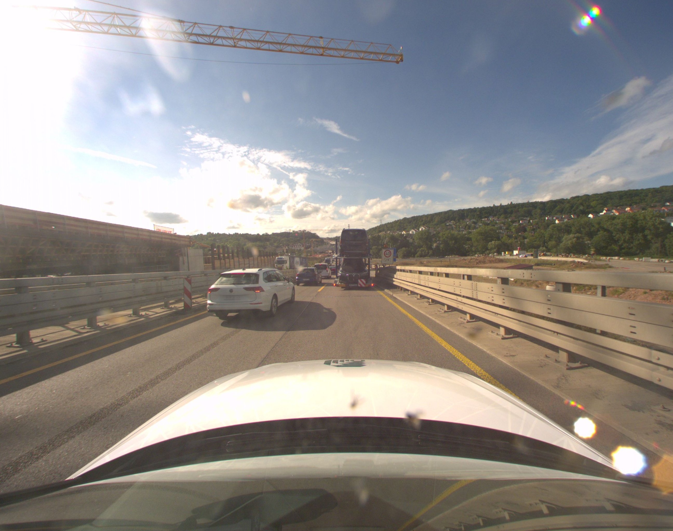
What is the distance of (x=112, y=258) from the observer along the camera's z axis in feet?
88.6

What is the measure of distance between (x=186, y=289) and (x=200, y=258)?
37418 mm

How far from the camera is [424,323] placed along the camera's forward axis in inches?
249

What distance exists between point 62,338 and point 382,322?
23.2ft

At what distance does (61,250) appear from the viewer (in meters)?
23.4

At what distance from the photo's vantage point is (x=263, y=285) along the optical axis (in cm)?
700

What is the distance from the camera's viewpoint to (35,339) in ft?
17.0

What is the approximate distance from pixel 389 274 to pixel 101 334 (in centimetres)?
1368

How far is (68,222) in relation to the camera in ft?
67.9

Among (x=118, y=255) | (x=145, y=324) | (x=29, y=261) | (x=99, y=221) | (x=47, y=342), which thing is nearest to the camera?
(x=47, y=342)

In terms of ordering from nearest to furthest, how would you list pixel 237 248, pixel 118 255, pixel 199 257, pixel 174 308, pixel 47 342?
pixel 47 342 < pixel 174 308 < pixel 118 255 < pixel 199 257 < pixel 237 248

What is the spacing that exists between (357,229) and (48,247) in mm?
26057

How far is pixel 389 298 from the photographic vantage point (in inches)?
433

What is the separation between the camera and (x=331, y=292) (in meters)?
14.3

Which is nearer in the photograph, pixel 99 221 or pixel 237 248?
pixel 99 221

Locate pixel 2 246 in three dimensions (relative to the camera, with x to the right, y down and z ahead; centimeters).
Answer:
(-2471, -126, 1838)

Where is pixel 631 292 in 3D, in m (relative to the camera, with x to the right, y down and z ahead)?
(41.01, 3.91, 35.61)

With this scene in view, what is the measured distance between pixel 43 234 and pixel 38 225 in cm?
170

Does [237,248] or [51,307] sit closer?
[51,307]

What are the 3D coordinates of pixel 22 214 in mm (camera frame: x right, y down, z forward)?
(-22374, -3461, 17689)

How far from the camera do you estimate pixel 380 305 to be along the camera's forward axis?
9190 millimetres

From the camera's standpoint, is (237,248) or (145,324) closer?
(145,324)

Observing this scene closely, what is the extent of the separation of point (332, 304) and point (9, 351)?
24.7 feet
